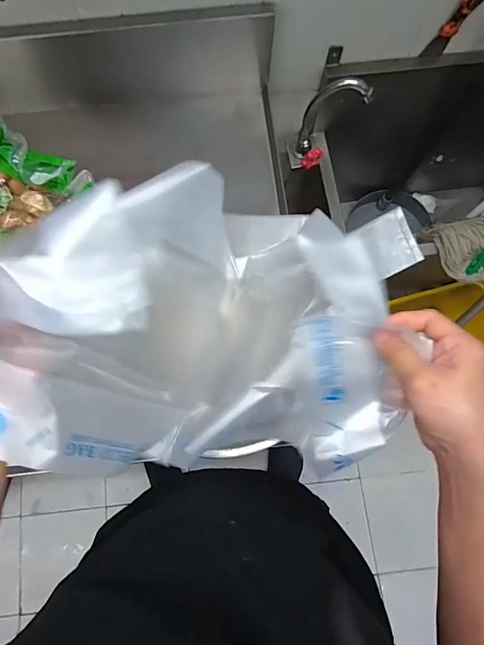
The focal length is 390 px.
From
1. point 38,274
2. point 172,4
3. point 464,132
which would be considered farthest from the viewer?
point 464,132

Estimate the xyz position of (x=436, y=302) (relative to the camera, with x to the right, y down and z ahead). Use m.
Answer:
(0.620, -0.065, 1.271)

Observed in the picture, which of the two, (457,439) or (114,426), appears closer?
(457,439)

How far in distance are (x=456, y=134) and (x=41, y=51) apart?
93.7 cm

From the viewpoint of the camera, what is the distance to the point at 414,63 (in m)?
0.792

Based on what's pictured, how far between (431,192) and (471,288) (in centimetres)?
36.3

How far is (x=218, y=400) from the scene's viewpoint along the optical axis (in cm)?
43.3

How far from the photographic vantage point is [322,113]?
2.925 feet

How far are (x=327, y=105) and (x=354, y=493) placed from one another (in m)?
1.189

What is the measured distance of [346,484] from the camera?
1.353 m

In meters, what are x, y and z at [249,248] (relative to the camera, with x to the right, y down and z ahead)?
(0.008, -0.088, 0.466)

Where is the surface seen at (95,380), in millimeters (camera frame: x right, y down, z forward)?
(-131, 52, 350)

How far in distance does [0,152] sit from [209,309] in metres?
0.380

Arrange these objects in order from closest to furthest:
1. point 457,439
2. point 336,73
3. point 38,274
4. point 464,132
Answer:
1. point 38,274
2. point 457,439
3. point 336,73
4. point 464,132

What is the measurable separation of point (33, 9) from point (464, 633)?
92.7cm

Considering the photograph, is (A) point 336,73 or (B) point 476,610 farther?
(A) point 336,73

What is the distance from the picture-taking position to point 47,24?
0.614m

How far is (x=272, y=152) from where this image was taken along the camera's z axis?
738 mm

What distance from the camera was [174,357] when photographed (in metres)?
0.398

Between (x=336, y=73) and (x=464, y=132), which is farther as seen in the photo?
(x=464, y=132)

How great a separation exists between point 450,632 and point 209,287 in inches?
15.02

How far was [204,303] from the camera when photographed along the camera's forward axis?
40.5 centimetres

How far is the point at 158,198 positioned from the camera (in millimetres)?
331
